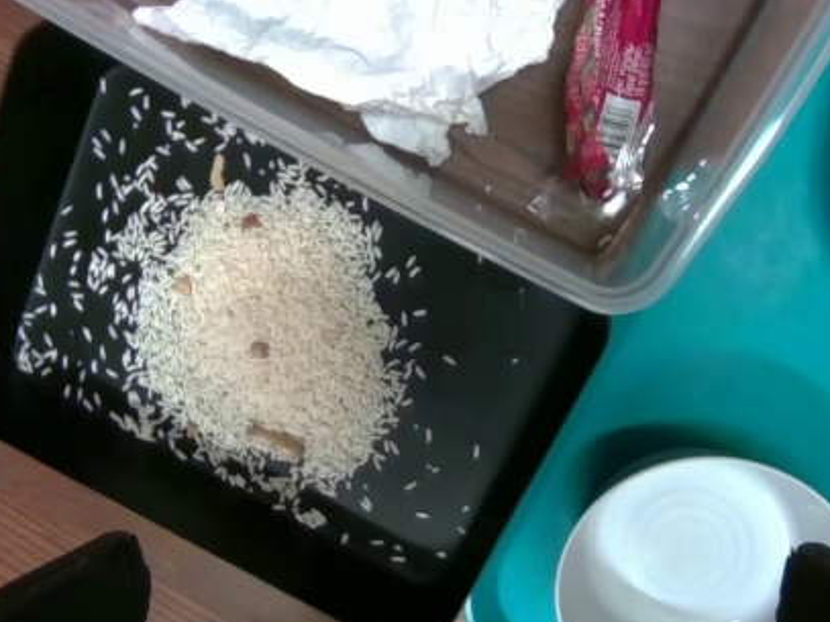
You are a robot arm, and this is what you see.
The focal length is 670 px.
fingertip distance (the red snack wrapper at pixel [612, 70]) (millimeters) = 204
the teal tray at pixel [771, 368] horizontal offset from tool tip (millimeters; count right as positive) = 132
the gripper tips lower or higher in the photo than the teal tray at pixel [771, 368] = lower
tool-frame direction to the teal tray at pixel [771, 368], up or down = down
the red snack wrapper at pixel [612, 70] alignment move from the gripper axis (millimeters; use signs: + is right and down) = 52, -51
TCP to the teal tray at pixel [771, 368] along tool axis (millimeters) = 184
